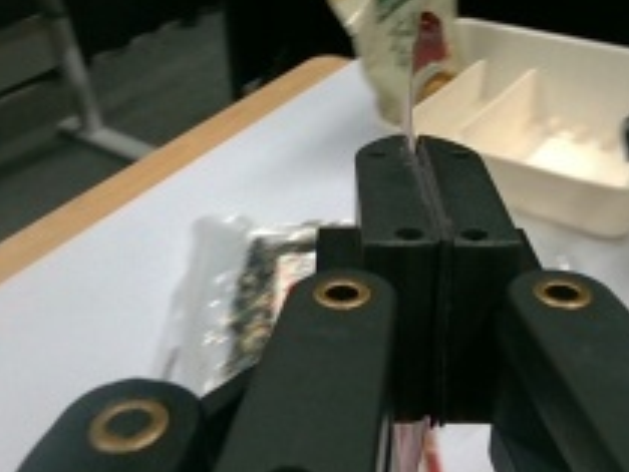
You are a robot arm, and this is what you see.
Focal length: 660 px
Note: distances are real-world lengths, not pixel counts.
Prompt: How far from pixel x=22, y=232 is pixel x=278, y=368? Roughly is fine.
Response: 55 centimetres.

Prompt: How far from pixel x=22, y=214 is pixel x=371, y=356? Roughly is fine.
Response: 187 centimetres.

Prompt: How far from pixel x=100, y=202 is pixel x=486, y=88? Roughly is fine.
Response: 36 centimetres.

